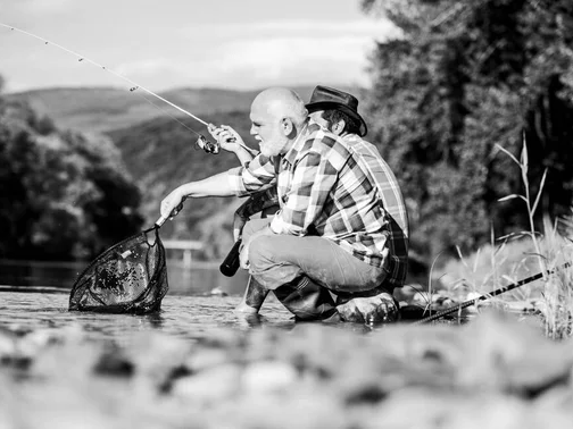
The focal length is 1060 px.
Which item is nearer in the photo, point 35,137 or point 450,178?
point 450,178

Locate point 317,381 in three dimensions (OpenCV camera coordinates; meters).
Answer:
(0.10, 0.55, 3.47)

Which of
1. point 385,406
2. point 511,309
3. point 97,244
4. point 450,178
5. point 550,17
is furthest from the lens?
point 97,244

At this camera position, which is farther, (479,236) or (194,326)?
(479,236)

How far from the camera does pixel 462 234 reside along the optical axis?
26.8 metres

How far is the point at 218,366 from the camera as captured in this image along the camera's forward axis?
3.65 m

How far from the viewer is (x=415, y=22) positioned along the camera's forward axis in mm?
24454

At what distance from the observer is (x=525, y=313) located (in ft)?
26.2

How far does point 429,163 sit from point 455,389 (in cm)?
2582

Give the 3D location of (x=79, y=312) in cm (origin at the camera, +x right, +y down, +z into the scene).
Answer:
(-141, 67, 718)

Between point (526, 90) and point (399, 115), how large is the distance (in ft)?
19.6

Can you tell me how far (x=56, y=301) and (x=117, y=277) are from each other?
125cm

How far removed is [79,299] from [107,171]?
68365 mm

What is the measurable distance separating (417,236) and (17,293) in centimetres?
2592

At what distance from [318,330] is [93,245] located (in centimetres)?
5556

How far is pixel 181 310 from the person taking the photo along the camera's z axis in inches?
309

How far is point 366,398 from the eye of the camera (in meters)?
3.37

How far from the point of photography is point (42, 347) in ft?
13.8

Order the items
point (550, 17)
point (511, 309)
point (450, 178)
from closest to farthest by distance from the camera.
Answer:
point (511, 309)
point (550, 17)
point (450, 178)

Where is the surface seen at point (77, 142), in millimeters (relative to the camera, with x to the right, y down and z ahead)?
(-14767, -5110, 74797)

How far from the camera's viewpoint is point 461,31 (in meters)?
21.6

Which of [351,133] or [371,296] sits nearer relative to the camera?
[371,296]

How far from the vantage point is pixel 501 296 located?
30.7 feet
